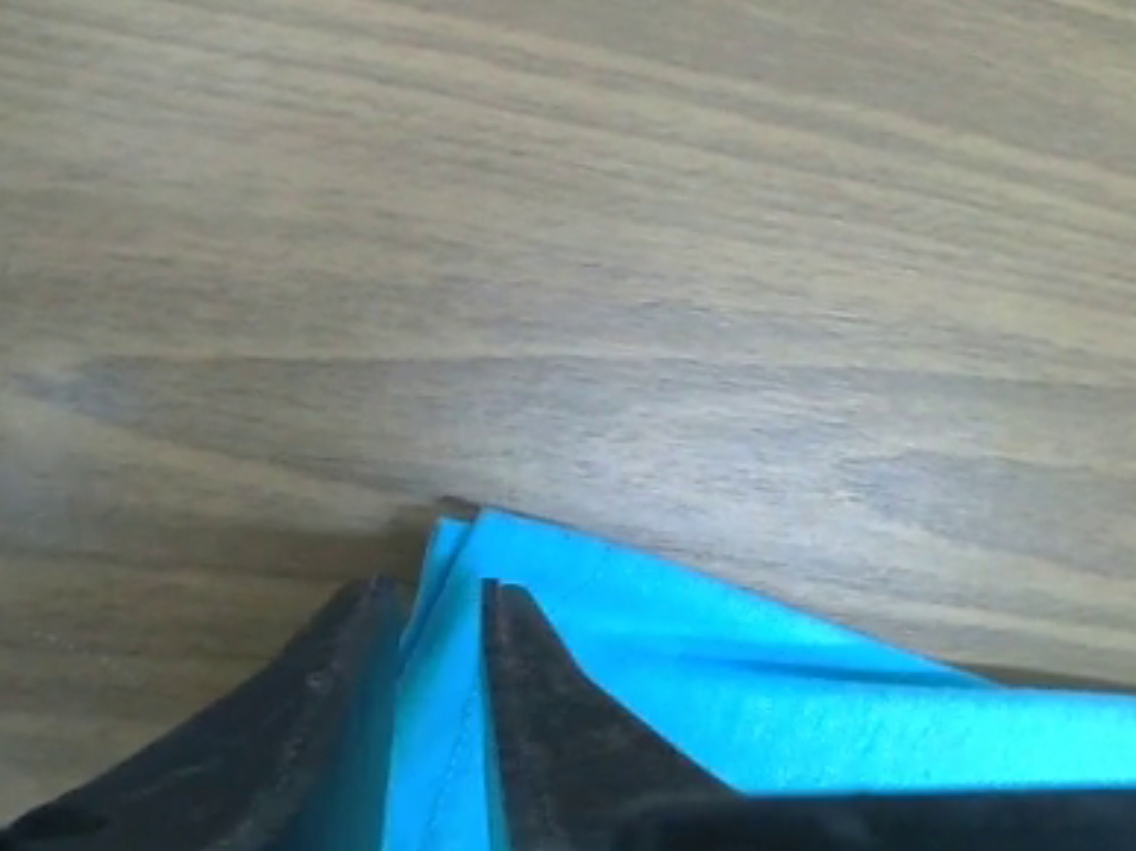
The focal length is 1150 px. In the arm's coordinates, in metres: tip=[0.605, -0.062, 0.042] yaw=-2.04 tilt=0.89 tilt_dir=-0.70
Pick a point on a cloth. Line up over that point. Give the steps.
Cloth: at (776, 696)
Where the gripper would land: (413, 588)
Error right in the picture ≈ 0.058 m
Error up in the picture ≈ -0.019 m
Picture right, in the arm's axes = (cos(yaw), sin(yaw)) = (cos(-2.04), sin(-2.04)) = (-0.452, -0.892)
Picture up, in the arm's axes = (-sin(yaw), cos(yaw)) = (0.892, -0.452)
Move = error right · picture right + error up · picture up = 0.058 · (-0.452, -0.892) + (-0.019) · (0.892, -0.452) = (-0.043, -0.043) m
New position = tip + move = (0.605, -0.062) + (-0.043, -0.043) = (0.562, -0.105) m
Distance to move = √((-0.043)² + (-0.043)²) = 0.061 m
Lined up to begin with (within 0.02 m)? 0.061 ≥ 0.02, so no
